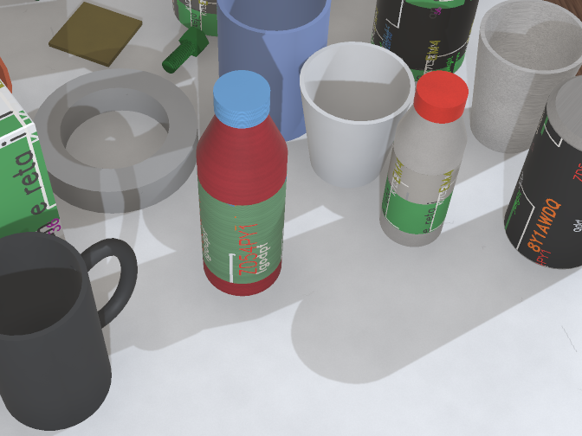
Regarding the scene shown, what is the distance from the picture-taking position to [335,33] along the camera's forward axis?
2.495 feet

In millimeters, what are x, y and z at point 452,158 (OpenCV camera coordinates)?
(97, -36, 569)

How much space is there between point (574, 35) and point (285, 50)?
0.653 ft

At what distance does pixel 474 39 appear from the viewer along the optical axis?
76.2 cm

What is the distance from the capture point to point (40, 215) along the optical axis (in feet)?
1.724

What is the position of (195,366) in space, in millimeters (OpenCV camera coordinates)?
(-59, 91, 579)

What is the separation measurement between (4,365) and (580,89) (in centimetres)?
36.1

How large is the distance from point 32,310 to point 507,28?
0.374m

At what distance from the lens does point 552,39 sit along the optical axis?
665 millimetres

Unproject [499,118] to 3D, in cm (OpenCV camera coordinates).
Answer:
(14.5, -6.9, 66.1)

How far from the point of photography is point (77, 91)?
0.680 metres

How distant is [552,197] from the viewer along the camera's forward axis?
0.579m

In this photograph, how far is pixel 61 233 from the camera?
548mm

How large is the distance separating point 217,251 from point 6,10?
0.323m

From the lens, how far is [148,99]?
26.96 inches

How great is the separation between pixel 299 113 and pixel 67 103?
0.166 m

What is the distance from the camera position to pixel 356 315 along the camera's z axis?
60.6cm
